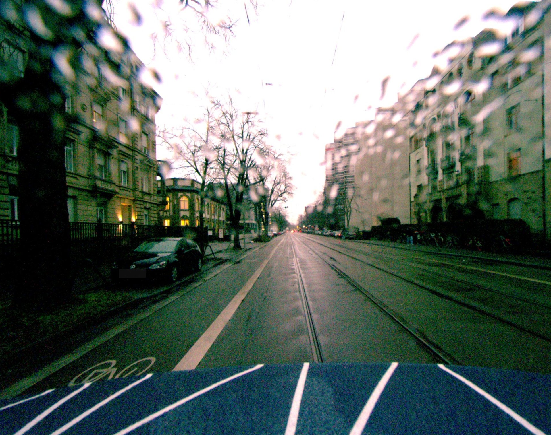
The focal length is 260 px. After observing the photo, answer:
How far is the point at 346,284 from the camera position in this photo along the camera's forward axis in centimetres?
753

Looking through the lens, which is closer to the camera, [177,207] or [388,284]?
[388,284]

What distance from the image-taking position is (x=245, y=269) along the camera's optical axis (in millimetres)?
11956

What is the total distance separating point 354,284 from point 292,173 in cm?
4277

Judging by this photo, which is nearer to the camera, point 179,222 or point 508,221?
point 508,221

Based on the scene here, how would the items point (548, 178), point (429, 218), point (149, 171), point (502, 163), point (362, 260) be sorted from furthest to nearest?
point (149, 171)
point (429, 218)
point (502, 163)
point (548, 178)
point (362, 260)

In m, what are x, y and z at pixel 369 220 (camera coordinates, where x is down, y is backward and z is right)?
(0.92, -63.08, 23.67)

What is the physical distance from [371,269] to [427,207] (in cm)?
2233

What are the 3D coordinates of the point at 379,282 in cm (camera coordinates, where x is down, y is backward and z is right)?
(200, -760, 319)

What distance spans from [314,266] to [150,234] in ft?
36.9

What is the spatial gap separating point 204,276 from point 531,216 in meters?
22.2

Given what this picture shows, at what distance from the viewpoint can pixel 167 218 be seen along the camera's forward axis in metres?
42.0

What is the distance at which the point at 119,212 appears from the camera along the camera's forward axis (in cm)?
2429

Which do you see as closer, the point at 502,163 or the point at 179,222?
the point at 502,163

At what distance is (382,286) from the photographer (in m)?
6.99

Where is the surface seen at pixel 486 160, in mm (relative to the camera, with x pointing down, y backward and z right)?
(-4876, -20702, 18157)

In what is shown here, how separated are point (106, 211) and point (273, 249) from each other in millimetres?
13594

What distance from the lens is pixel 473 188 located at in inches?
819

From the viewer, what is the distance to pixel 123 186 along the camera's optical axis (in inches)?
992

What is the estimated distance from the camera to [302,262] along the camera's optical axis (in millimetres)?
12839

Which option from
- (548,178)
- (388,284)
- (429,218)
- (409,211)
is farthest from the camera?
(409,211)

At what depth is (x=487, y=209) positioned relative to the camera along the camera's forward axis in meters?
20.5

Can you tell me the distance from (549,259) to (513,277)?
494 cm
